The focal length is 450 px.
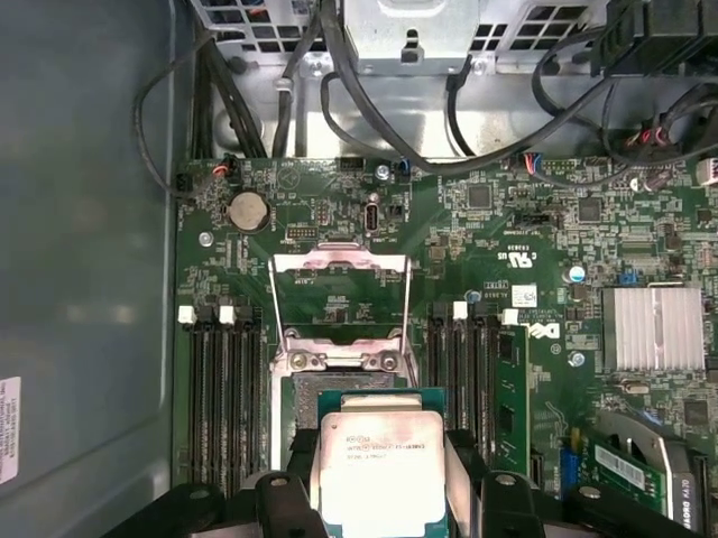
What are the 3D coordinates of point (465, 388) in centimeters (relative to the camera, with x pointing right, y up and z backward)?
(5.6, -5.9, -22.8)

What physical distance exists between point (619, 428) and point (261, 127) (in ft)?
0.77

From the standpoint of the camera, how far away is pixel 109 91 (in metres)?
0.18

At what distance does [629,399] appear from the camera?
0.748 ft

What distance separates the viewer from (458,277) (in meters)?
0.23

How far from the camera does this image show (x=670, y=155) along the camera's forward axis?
23.1 centimetres

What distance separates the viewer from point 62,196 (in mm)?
151

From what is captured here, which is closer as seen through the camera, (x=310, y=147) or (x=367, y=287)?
(x=367, y=287)

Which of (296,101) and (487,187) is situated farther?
(296,101)

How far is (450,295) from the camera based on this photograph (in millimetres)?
233

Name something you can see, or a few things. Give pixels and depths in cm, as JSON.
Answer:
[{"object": "cpu cover", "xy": [338, 261], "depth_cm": 23.2}]

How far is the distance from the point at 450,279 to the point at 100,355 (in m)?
0.17

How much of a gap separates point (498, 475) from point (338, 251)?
14.3 centimetres

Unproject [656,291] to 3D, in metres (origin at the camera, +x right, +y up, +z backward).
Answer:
(0.150, -0.009, -0.220)

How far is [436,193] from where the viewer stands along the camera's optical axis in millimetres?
238

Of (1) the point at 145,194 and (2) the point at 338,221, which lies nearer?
(1) the point at 145,194

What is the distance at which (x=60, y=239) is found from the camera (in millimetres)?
150

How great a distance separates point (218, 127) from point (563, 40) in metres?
0.20
